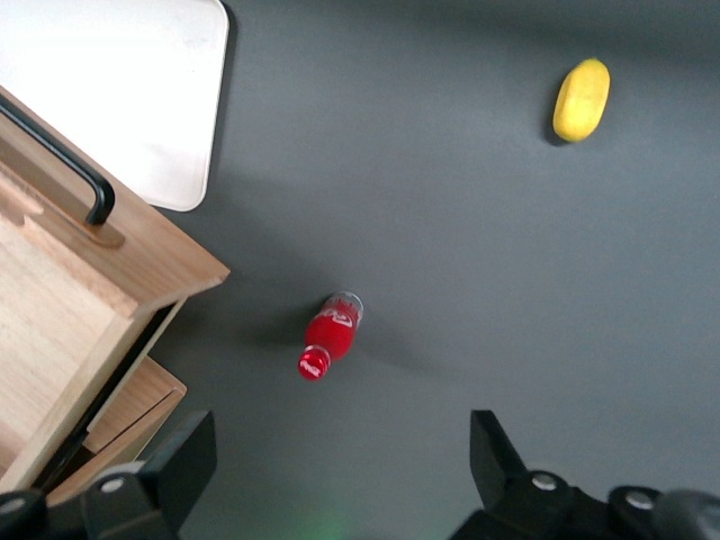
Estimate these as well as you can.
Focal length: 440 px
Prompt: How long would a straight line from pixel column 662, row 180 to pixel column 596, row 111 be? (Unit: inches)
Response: About 5.4 in

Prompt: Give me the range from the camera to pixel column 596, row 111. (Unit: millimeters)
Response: About 471 mm

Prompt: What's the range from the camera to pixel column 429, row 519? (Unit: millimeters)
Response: About 656 mm

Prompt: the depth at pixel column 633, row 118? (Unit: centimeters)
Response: About 51.4 cm

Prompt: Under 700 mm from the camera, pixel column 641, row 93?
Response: Yep

